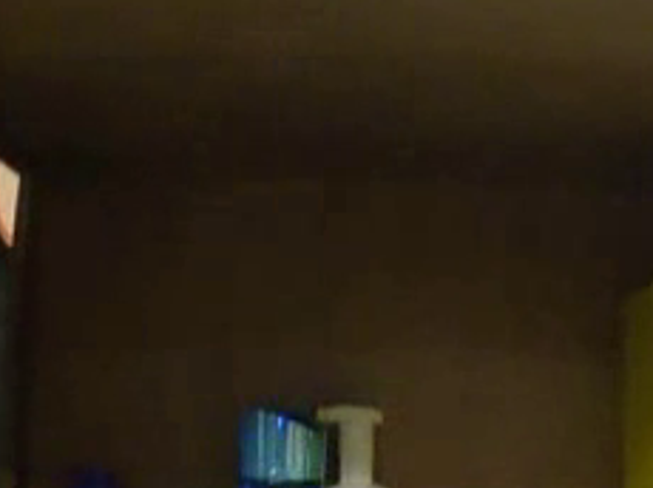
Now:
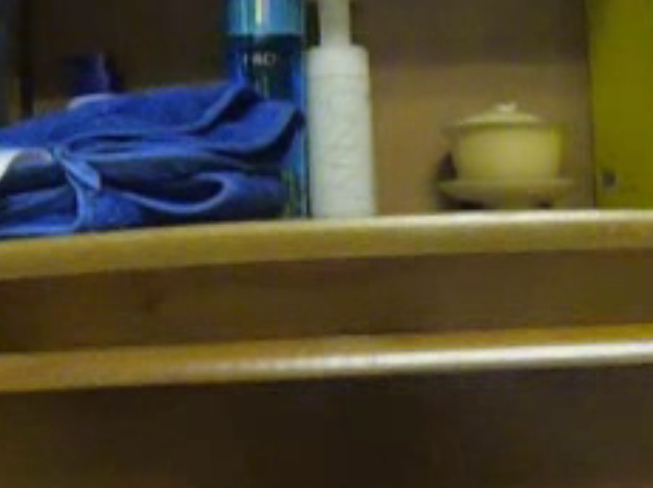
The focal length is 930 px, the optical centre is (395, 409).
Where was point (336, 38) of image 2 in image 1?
[357, 477]
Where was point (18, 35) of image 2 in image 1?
[13, 409]
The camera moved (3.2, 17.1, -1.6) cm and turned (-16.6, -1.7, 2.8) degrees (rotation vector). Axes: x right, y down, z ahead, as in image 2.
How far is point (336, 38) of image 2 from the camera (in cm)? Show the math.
Same point in image 1: (357, 477)
Lens distortion: too large to triangulate
Depth by eye ≈ 59.5 cm
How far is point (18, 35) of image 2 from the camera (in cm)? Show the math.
Same point in image 1: (13, 409)
Lens distortion: too large to triangulate
Depth by eye ≈ 61.3 cm
